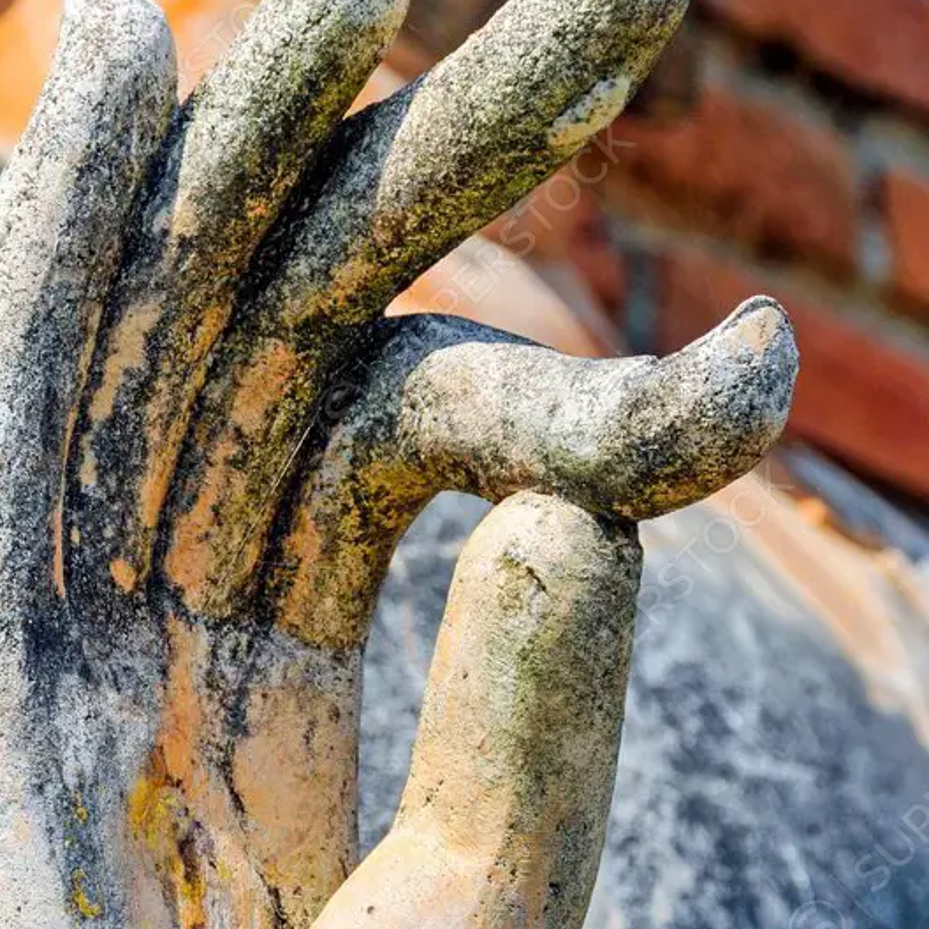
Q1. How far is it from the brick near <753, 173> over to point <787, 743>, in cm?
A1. About 92.1 centimetres

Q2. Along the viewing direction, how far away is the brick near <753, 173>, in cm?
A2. About 300.0 centimetres

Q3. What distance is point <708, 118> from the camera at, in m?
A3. About 2.978 metres

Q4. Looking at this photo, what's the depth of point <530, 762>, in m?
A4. About 1.533 metres

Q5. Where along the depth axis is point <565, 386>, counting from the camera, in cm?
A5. About 152.2 centimetres

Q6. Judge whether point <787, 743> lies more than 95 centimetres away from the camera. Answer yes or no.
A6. Yes

